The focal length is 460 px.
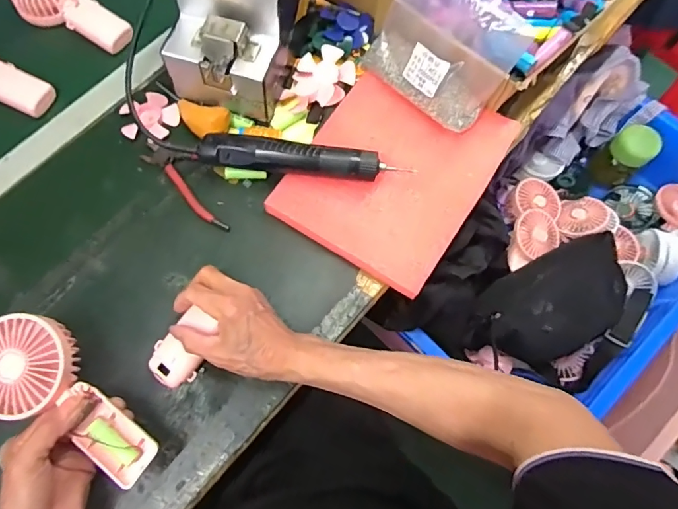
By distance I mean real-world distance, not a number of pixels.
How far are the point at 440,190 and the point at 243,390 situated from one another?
0.996 ft

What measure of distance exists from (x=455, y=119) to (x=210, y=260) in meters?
0.323

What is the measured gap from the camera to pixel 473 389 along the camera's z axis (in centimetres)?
36.8

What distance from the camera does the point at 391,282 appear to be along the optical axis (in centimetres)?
50.8

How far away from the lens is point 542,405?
34.8cm

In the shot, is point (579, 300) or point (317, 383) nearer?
point (317, 383)

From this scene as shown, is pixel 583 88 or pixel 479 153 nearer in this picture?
pixel 479 153

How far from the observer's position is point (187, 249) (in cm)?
50.2

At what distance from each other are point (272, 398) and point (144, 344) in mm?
142

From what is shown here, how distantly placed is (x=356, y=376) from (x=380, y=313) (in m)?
0.250

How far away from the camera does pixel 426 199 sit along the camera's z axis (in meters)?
0.530

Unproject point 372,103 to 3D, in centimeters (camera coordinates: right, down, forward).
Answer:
(3.9, -18.4, 57.5)

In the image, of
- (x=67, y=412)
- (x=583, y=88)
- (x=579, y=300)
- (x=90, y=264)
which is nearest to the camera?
(x=67, y=412)

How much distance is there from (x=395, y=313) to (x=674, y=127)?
1.973 ft

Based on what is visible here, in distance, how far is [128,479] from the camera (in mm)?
373

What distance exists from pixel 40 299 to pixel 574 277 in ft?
2.298

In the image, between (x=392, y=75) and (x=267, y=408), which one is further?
(x=392, y=75)

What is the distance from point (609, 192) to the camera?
874mm

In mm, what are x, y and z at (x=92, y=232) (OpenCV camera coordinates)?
(-280, -25, 499)

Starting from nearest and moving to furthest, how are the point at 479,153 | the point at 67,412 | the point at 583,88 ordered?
the point at 67,412, the point at 479,153, the point at 583,88

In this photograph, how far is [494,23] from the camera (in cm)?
46.6

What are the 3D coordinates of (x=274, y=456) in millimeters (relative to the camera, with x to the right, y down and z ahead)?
(-73, 226, 511)

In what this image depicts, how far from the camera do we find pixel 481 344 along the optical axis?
0.728m
